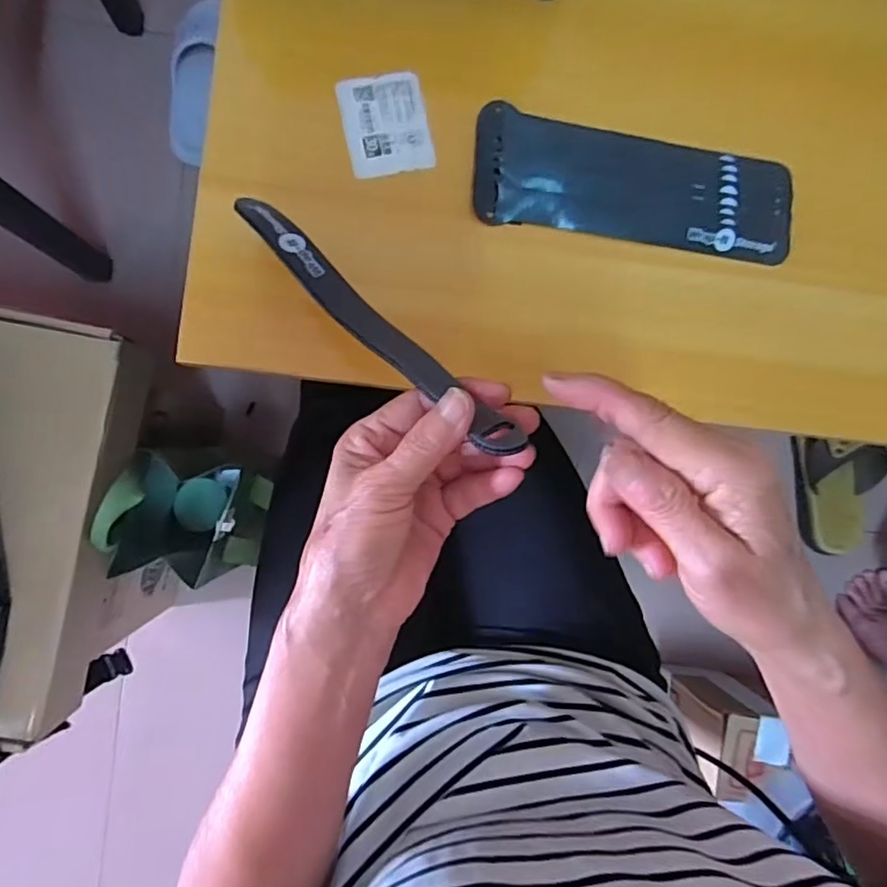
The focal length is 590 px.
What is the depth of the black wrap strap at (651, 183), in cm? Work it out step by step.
Opposite edges: (475, 160), (791, 207)
True size ≈ 19.5 cm
Apparent size = √((791 - 475)² + (207 - 160)²) = 319 px
Distance = focal length × true size / apparent size = 590 × 19.5 / 319 = 36.1 cm
